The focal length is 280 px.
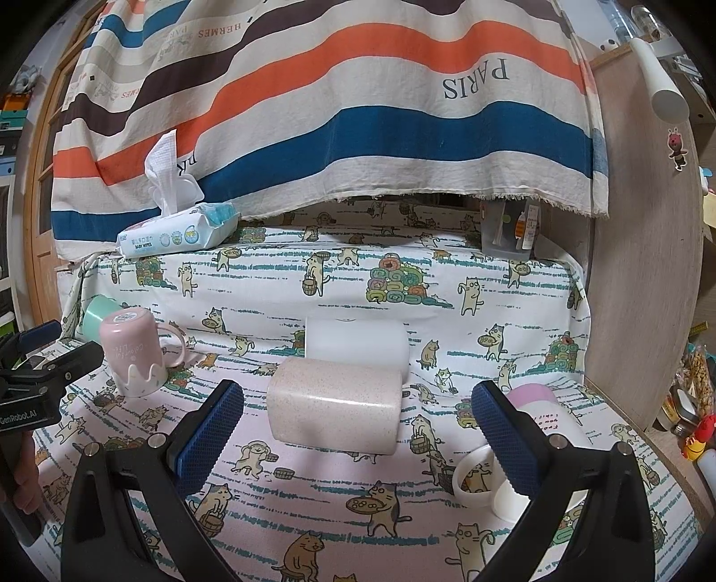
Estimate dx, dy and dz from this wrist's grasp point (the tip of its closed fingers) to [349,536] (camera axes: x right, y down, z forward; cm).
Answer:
(-0.7, 11.6, 0.2)

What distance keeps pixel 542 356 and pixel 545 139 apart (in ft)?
1.018

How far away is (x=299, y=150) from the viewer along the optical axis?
33.7cm

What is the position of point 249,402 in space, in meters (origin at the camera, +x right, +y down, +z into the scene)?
(-0.118, 0.110, 0.272)

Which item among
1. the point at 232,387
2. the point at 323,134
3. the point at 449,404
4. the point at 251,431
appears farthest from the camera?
the point at 323,134

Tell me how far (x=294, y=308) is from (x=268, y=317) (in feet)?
0.130

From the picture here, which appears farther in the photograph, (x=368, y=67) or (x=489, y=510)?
(x=368, y=67)

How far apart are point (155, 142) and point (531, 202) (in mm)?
605

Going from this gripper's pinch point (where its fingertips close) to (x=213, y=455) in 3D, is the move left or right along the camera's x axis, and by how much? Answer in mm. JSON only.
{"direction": "left", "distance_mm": 51}

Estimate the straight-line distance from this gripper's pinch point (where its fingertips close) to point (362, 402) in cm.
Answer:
7.3

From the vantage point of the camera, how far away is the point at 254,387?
11.71 inches

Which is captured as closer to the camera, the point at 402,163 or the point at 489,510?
the point at 489,510

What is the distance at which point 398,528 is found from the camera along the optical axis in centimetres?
13.6

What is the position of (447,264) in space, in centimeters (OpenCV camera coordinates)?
(11.1, -4.6, 32.6)

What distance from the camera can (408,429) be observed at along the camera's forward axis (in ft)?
0.783

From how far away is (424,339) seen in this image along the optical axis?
361 millimetres

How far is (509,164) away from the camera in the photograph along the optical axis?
0.791ft

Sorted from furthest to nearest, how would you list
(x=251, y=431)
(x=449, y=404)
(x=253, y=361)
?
1. (x=253, y=361)
2. (x=449, y=404)
3. (x=251, y=431)

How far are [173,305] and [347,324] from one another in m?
0.279

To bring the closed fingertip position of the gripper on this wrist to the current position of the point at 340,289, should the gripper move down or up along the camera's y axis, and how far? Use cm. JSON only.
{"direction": "up", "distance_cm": 5.2}

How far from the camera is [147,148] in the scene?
326 millimetres

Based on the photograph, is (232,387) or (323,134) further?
(323,134)

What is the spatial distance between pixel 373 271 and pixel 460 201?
261mm

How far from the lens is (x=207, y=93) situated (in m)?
0.324

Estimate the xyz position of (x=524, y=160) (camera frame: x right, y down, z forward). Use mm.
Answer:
(184, -157, 233)

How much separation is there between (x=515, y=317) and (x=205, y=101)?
0.616 metres

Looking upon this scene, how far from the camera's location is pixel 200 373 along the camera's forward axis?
312 mm
